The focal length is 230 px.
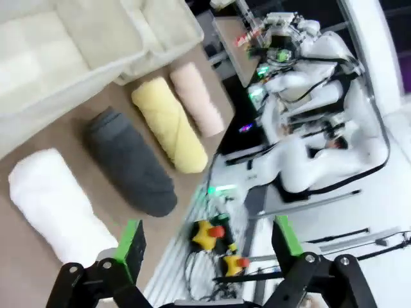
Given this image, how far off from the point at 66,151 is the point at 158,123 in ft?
0.68

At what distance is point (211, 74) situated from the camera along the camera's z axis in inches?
35.38

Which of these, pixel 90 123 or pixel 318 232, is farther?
pixel 318 232

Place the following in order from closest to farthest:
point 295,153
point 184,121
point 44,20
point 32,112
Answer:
point 32,112
point 44,20
point 184,121
point 295,153

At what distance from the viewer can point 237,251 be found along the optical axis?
102.1 cm

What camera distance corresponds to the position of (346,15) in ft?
9.12

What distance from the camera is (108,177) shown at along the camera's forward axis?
1.226 ft

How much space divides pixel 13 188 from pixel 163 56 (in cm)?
35.5

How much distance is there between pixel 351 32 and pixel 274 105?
2.28m

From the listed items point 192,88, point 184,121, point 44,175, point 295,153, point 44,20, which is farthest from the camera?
point 295,153

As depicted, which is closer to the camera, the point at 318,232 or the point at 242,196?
the point at 242,196

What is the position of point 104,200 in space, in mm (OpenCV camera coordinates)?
(-165, 70, 355)

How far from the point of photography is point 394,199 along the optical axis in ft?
6.74

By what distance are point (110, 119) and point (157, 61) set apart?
0.20m

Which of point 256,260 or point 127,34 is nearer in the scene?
point 127,34

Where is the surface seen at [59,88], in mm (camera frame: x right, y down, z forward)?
(-142, -67, 190)

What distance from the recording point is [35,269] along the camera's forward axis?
0.715ft

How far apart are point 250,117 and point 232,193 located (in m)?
1.17

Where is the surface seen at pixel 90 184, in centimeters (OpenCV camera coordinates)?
(-18.2, 4.4, 34.0)

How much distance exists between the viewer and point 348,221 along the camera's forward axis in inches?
90.45

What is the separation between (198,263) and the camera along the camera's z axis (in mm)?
740

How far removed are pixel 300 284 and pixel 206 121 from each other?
1.981ft

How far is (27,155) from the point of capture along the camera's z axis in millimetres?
255
